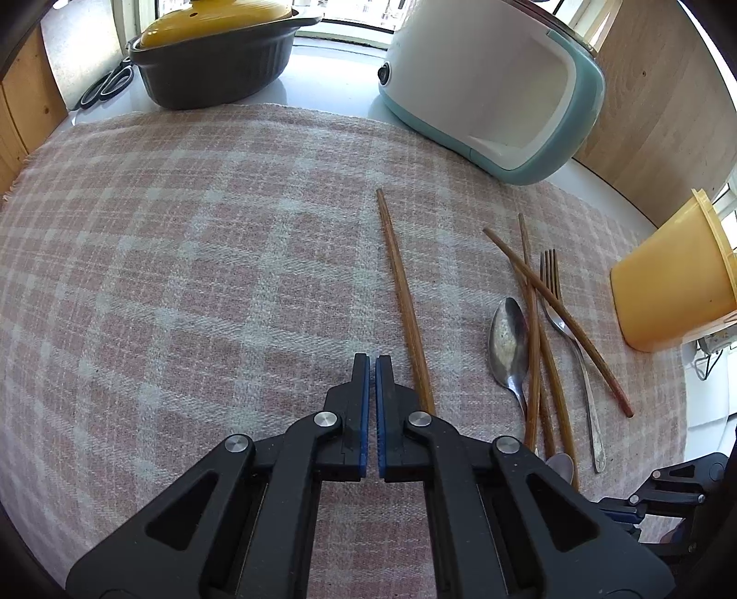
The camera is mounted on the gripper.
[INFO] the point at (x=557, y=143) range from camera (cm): 13.7
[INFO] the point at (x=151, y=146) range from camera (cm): 15.1
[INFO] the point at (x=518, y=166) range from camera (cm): 17.2
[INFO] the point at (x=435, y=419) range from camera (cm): 7.6
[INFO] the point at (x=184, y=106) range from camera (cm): 16.6
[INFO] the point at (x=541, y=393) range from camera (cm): 14.3
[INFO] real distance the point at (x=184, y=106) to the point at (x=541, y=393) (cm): 34.7
